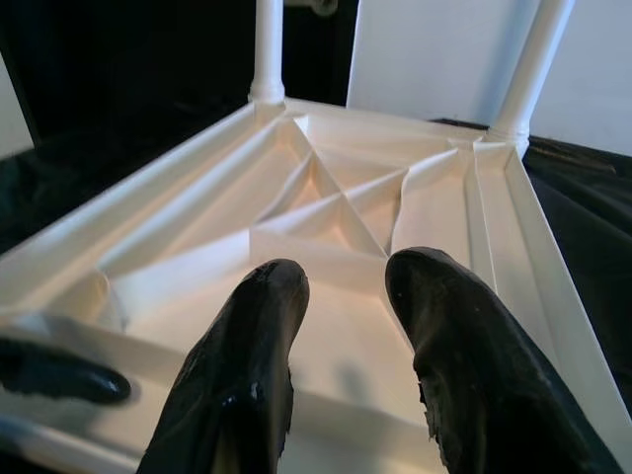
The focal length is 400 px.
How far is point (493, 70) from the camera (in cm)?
58.3
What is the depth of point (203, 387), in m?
0.062
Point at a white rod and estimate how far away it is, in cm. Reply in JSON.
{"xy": [267, 89], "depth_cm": 50.2}
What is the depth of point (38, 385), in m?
0.181
